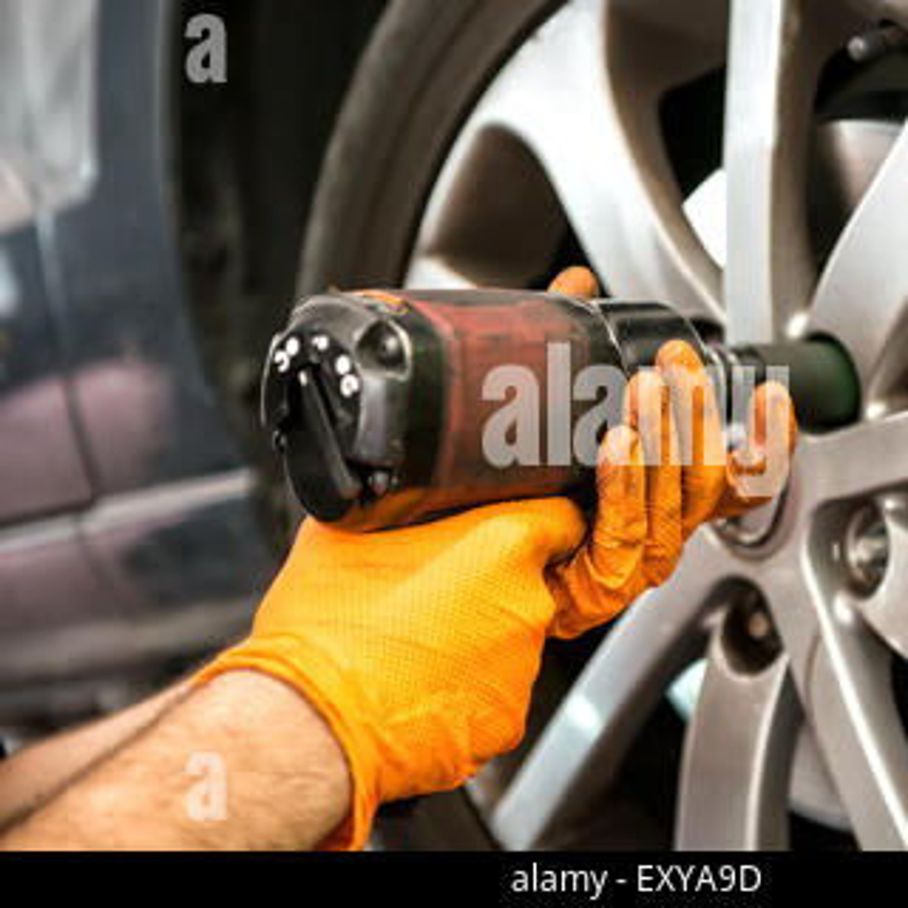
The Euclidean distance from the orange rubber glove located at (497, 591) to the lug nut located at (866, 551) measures 17 cm.
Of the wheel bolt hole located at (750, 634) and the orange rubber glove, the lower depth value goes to the orange rubber glove.
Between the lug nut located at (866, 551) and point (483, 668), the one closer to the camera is point (483, 668).
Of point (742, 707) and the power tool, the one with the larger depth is point (742, 707).
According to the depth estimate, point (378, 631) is 61 cm from the camera.
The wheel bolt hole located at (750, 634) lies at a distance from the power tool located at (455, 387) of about 25 cm.
